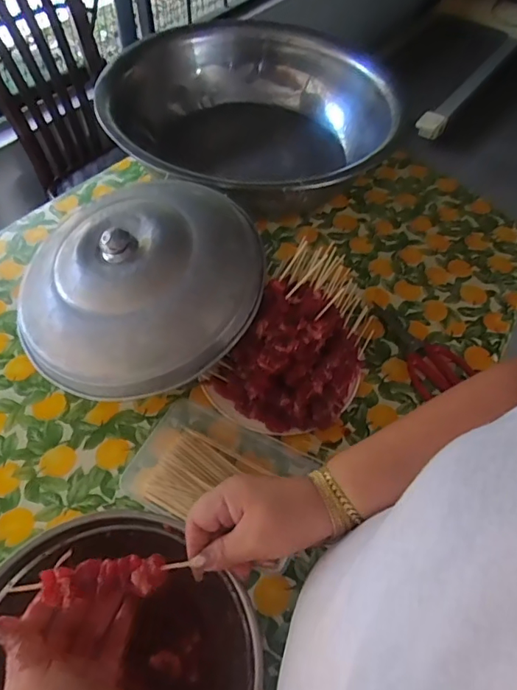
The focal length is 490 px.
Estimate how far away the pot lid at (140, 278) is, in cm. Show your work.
Edge pixels: (19, 291), (262, 291)
Physical size ≈ 33.8 cm
Apparent size = 262 - 19 = 243 px
Depth = focal length · physical size / apparent size = 490 · 33.8 / 243 = 68.2 cm
